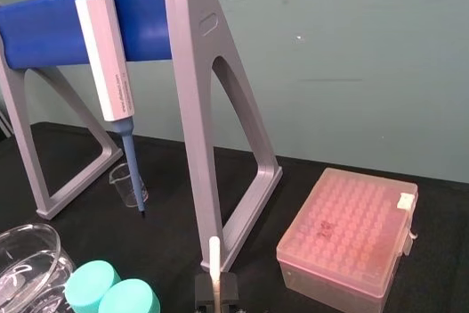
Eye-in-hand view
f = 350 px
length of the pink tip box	124 mm.
